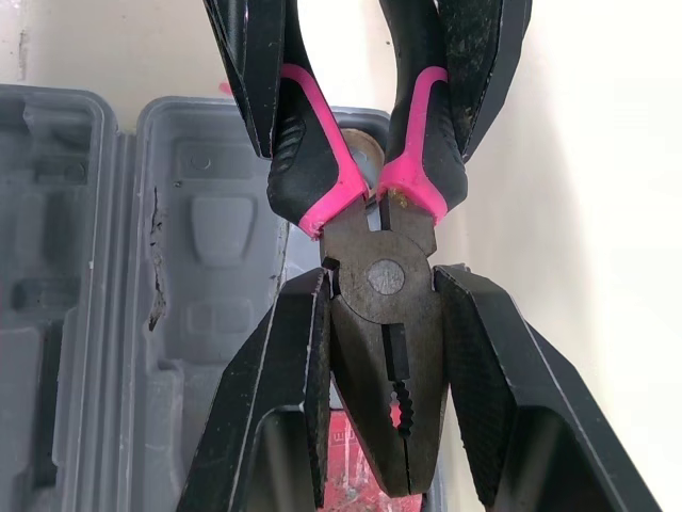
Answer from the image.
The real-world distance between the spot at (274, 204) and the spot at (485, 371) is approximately 2 in.
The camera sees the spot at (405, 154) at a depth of 4 in.
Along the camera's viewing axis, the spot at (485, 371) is 3 in out.
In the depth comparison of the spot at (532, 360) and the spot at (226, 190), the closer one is the spot at (532, 360).
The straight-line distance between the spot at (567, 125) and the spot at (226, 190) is 8 in.
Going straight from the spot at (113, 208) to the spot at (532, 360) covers 6 in.
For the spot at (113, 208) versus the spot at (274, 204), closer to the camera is the spot at (274, 204).
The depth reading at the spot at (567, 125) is 10 in.
